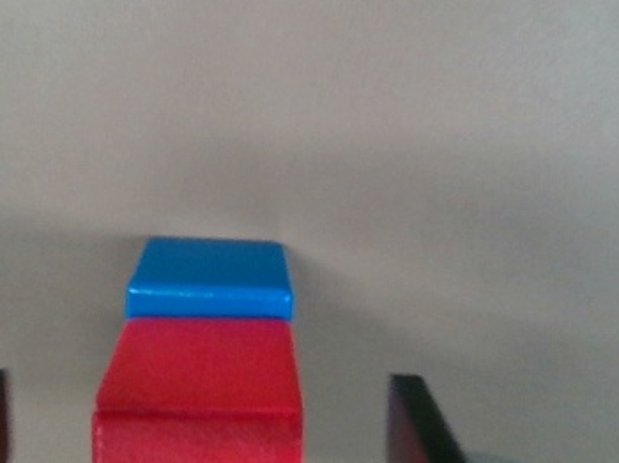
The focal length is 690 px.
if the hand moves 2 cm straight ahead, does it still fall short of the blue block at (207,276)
Yes.
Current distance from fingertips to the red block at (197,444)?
1.7 cm.
